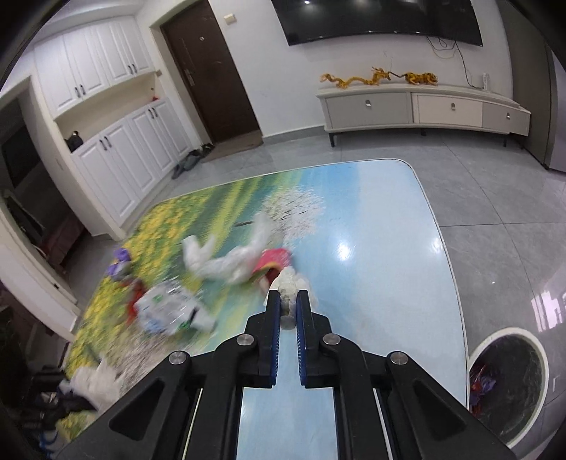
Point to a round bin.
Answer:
(509,386)

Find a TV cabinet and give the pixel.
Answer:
(425, 106)

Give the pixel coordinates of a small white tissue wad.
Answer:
(288,287)

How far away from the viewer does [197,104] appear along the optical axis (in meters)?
2.20

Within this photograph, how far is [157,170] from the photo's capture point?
1.97m

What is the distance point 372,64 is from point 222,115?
1862mm

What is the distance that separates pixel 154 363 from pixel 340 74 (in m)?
1.83

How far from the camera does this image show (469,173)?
0.87 m

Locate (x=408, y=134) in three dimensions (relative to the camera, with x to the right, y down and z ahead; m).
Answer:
(0.914, -0.811, 1.327)

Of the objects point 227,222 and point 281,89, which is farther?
point 281,89

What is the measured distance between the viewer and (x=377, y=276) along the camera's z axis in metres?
0.18

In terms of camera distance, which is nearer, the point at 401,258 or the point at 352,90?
the point at 401,258

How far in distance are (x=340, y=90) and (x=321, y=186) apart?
1.28m

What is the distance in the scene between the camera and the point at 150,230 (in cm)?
39.6

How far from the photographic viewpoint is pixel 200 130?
2358 mm

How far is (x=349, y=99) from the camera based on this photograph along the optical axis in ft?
3.79

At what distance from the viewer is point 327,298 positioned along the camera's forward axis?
7.29 inches

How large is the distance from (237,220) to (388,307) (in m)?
0.23

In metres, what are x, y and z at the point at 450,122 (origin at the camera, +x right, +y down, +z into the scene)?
(1.143, -0.831, 1.041)

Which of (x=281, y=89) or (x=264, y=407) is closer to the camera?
(x=264, y=407)
